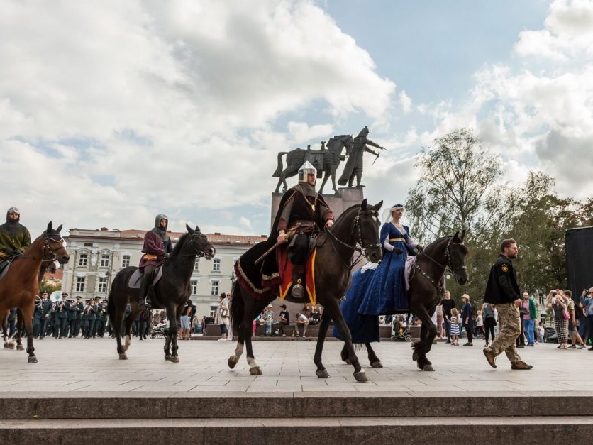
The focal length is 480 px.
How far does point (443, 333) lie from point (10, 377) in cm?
2294

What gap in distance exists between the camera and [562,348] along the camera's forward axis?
56.0ft

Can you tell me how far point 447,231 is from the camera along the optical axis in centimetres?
3388

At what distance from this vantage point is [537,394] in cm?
485

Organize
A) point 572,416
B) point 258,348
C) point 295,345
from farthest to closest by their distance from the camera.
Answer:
1. point 295,345
2. point 258,348
3. point 572,416

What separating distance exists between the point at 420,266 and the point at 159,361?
5.02m

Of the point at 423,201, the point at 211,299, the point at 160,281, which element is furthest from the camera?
the point at 211,299

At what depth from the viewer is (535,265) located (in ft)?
120

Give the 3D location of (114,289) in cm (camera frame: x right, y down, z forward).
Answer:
(-388, 144, 1023)

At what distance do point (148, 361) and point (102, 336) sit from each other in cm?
1903

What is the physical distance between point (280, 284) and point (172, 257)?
3404mm

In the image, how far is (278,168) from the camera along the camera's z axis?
1088 inches

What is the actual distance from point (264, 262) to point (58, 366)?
3.61 m

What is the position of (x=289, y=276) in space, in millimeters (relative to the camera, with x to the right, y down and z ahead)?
(-102, 731, 6562)

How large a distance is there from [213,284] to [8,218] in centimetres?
6140

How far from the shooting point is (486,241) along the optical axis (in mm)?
33000

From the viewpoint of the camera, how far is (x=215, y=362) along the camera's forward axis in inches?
357

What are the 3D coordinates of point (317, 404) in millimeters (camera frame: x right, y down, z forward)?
(192, 1686, 4486)

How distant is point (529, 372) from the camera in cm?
744

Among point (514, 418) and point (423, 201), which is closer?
point (514, 418)

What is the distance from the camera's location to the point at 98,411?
432 centimetres

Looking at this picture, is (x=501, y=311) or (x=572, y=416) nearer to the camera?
(x=572, y=416)

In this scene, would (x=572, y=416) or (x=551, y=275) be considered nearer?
(x=572, y=416)
